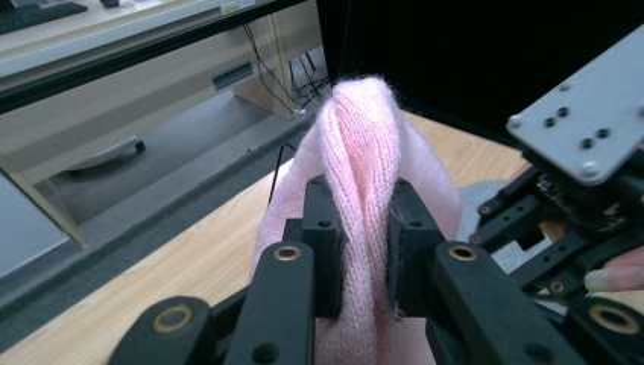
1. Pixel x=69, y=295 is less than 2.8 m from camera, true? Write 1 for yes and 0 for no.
1
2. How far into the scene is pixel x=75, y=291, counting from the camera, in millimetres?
Approximately 1184 mm.
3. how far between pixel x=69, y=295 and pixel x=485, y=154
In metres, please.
Approximately 1.412 m.
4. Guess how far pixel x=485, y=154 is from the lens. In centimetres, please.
It's roughly 60.1 cm from the lens.
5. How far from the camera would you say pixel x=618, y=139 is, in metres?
0.140 m or so.
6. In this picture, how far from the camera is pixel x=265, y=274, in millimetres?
Looks like 64 mm.
